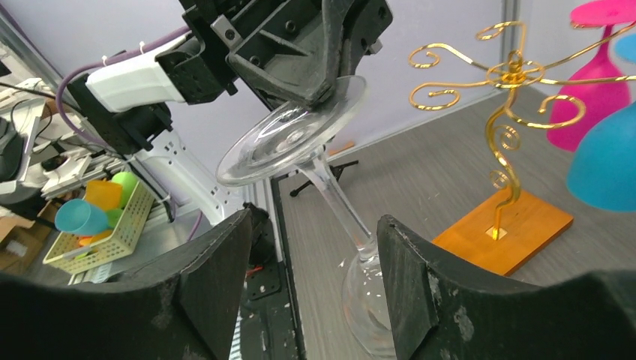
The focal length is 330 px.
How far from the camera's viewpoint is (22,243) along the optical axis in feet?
8.239

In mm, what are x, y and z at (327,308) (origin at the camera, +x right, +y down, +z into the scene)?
(13, 227, 575)

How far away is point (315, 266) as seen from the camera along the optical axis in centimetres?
64.7

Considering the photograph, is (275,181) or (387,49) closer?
(387,49)

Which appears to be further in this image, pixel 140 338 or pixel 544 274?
pixel 544 274

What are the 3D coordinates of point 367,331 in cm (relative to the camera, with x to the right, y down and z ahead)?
(7.8, 24.5, 52.3)

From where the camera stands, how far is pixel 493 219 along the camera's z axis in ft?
1.748

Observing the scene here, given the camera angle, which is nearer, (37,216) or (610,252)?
(610,252)

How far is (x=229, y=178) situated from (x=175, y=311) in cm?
9.0

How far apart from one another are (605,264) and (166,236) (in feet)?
3.027

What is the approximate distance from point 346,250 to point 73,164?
1262mm

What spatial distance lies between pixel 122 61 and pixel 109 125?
3.90 inches

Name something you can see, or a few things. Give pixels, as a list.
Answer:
- wine glass [293,135]

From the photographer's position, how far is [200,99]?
0.337 metres

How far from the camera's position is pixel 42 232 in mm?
2674

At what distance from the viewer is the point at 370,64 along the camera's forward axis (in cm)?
81.6

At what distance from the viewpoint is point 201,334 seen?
0.084 m

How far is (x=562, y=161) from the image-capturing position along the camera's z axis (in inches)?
25.09
